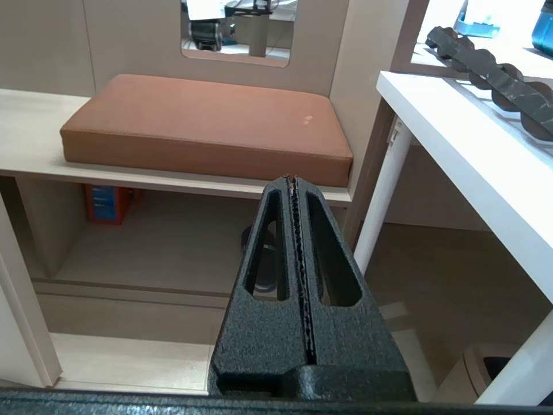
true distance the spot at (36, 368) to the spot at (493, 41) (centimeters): 142.5
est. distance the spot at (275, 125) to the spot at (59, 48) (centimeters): 73.6
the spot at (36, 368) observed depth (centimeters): 77.4
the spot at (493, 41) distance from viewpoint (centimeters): 105.8
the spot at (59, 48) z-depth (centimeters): 109.4
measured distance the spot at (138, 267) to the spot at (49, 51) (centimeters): 72.6
